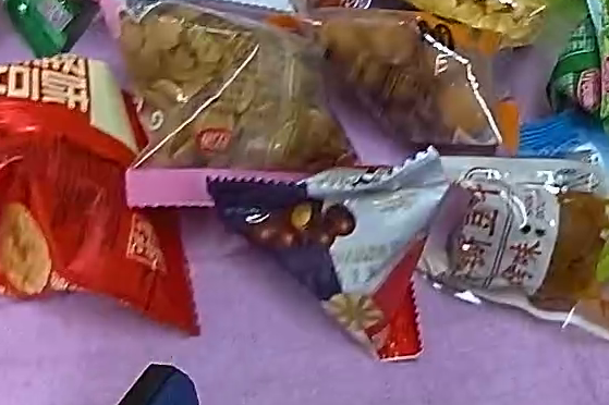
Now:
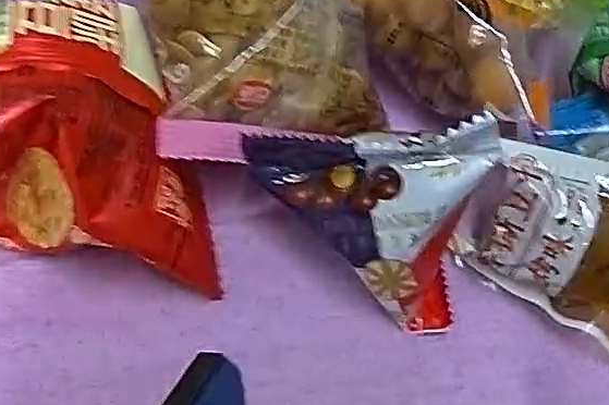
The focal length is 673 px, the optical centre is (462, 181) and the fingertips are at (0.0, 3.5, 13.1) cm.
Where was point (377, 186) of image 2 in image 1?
[332, 223]
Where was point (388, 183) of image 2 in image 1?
[342, 221]
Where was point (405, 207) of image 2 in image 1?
[361, 242]
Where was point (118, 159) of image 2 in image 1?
[88, 211]
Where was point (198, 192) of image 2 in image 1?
[176, 233]
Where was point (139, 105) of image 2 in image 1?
[108, 157]
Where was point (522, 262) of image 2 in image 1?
[496, 273]
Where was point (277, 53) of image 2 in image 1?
[234, 101]
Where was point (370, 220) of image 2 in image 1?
[330, 256]
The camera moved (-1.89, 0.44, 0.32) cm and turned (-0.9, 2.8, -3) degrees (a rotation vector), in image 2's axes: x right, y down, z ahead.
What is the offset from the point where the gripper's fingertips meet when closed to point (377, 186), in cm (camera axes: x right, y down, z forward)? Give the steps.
In image 1: (332, 223)
Lens distortion: small
Corrected for the turn = (332, 223) rotated by (0.9, -2.8, 3) degrees = (296, 205)
Parallax in x = 296 − 377 = -81 px
Pixels from centre = 296 − 462 = -166 px
Depth = (focal length × move right − pixels from centre × move ahead) ÷ parallax = (673 × (-1.89) − (-166) × 0.32) ÷ (-81) = (-1271.97 − (-53.12)) ÷ (-81) = -1218.85 ÷ (-81) = 15.0 cm
Right of the camera = (x − centre x) × depth ÷ focal length = (377 − 462) × 15.0 ÷ 673 = -1.9 cm
Down from the camera = (y − centre y) × depth ÷ focal length = (186 − 181) × 15.0 ÷ 673 = 0.1 cm
From the fingertips = (right, down, depth) − fingertips = (-1.9, 0.1, 15.0) − (0.0, 3.5, 13.1) = (-1.9, -3.4, 1.9) cm
Between the fingers? no
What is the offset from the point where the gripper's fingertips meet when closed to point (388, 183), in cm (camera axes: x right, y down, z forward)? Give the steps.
In image 1: (342, 221)
Lens distortion: small
Corrected for the turn = (342, 221) rotated by (0.9, -2.8, 3) degrees = (306, 203)
Parallax in x = 306 − 388 = -82 px
Pixels from centre = 306 − 462 = -156 px
Depth = (focal length × move right − pixels from centre × move ahead) ÷ parallax = (673 × (-1.89) − (-156) × 0.32) ÷ (-82) = (-1271.97 − (-49.92)) ÷ (-82) = -1222.05 ÷ (-82) = 14.9 cm
Right of the camera = (x − centre x) × depth ÷ focal length = (388 − 462) × 14.9 ÷ 673 = -1.6 cm
Down from the camera = (y − centre y) × depth ÷ focal length = (183 − 181) × 14.9 ÷ 673 = 0.0 cm
From the fingertips = (right, down, depth) − fingertips = (-1.6, 0.0, 14.9) − (0.0, 3.5, 13.1) = (-1.6, -3.5, 1.8) cm
Between the fingers? no
